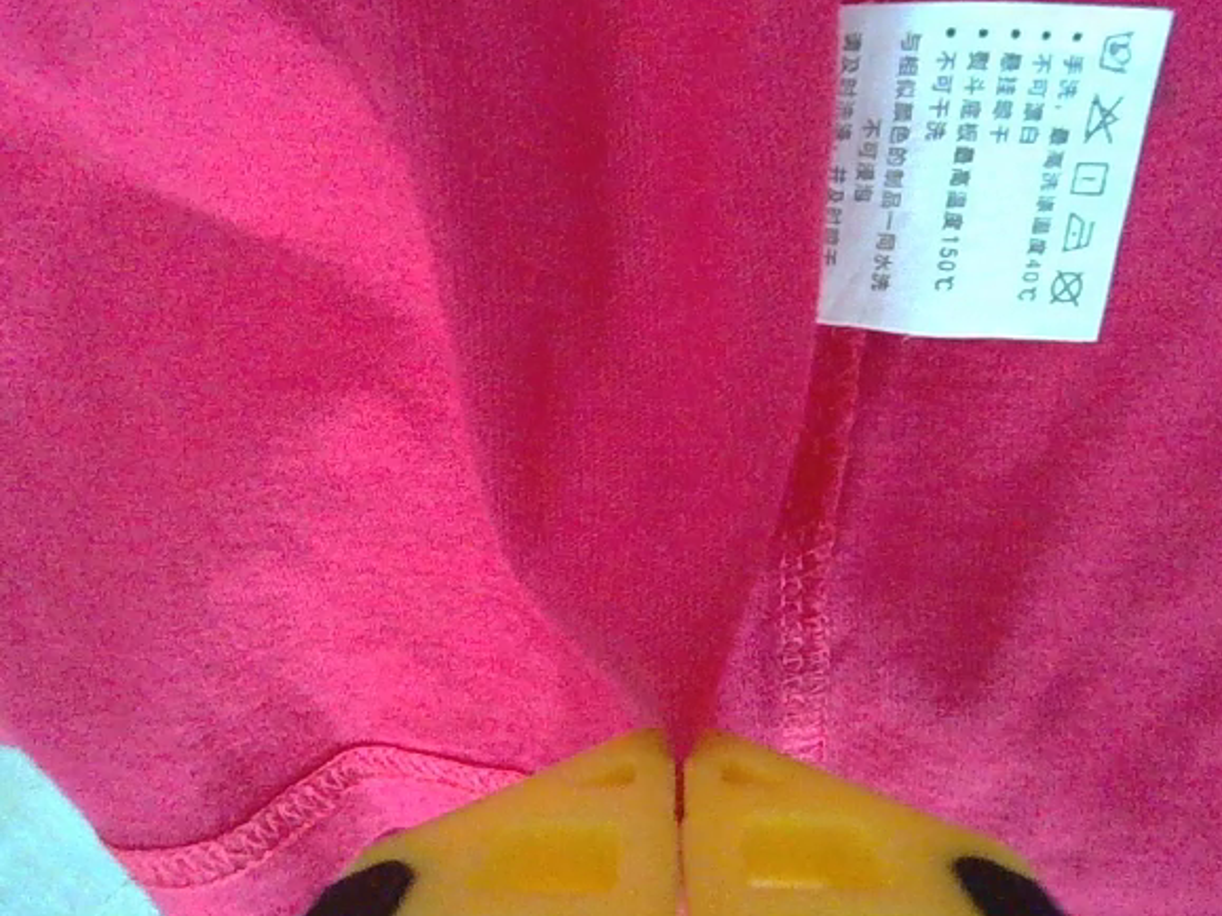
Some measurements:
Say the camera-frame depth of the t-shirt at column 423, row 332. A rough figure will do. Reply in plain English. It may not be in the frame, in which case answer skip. Close to 11 cm.
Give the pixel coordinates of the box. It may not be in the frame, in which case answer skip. skip
